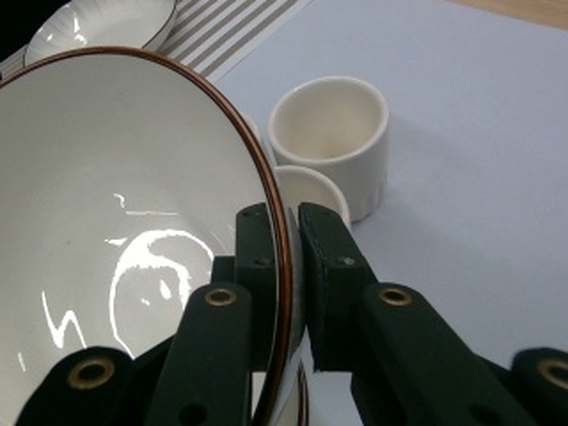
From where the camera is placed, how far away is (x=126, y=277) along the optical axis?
0.568ft

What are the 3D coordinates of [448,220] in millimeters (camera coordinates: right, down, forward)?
(96, 5, 236)

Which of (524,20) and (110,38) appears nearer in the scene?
(524,20)

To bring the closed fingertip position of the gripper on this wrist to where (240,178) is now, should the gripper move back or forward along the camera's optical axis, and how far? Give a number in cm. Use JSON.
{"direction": "forward", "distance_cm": 2.2}

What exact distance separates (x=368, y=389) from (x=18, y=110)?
0.16 meters

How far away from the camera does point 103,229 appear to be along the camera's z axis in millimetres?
172

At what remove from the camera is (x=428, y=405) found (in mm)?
49

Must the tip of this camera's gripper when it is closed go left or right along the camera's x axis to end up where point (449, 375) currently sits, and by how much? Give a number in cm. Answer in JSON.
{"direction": "right", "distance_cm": 2.3}

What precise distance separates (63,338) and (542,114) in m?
0.31

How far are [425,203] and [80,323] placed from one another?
7.98 inches

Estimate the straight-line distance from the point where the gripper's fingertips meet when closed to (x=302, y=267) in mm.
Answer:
23

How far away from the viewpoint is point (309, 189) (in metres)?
0.19

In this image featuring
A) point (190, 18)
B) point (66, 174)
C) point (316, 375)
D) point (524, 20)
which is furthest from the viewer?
point (190, 18)

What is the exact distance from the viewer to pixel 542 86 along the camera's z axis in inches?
10.70

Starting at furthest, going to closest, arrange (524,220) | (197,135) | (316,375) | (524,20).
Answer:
1. (524,20)
2. (524,220)
3. (316,375)
4. (197,135)

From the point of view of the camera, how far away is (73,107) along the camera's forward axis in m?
0.15

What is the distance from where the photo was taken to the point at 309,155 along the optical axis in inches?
9.92

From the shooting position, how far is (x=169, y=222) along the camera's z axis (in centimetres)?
17.0

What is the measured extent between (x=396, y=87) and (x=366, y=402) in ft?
0.89

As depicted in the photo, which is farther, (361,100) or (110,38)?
(110,38)

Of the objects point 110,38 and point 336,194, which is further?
point 110,38

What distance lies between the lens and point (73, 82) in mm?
138

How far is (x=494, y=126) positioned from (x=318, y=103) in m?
0.12

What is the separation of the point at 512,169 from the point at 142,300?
0.737ft

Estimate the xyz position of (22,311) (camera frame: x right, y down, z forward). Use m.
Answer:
(-0.119, 0.045, 0.165)

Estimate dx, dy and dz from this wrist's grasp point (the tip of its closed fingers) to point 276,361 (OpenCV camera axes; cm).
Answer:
(-0.1, 2.3, -3.7)

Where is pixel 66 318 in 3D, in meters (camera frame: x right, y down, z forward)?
(-0.100, 0.049, 0.169)
